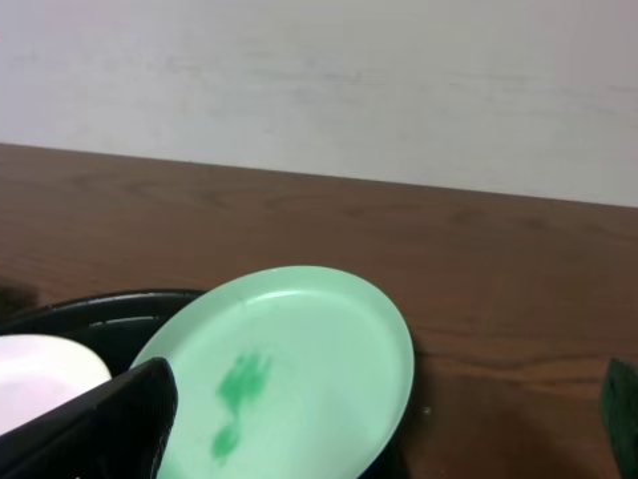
my fingertips and the white plate at (27, 371): how far apart?
[A] 9 inches [B] 13 inches
B
